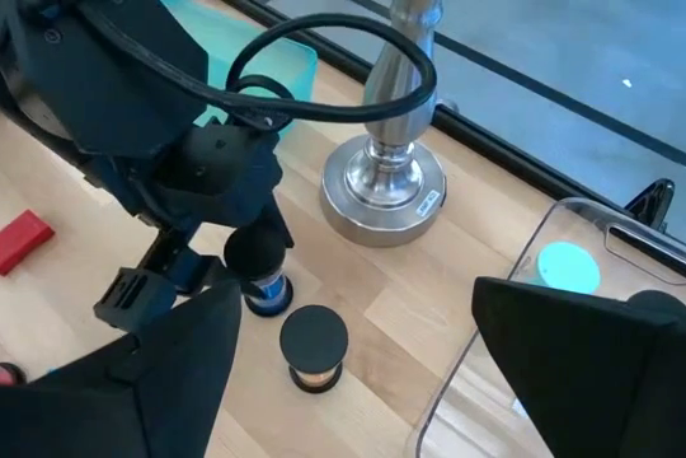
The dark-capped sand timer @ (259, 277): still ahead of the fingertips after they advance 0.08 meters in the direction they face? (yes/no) Yes.
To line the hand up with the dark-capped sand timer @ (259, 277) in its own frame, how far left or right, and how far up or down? 58 millimeters left / 85 millimeters down.
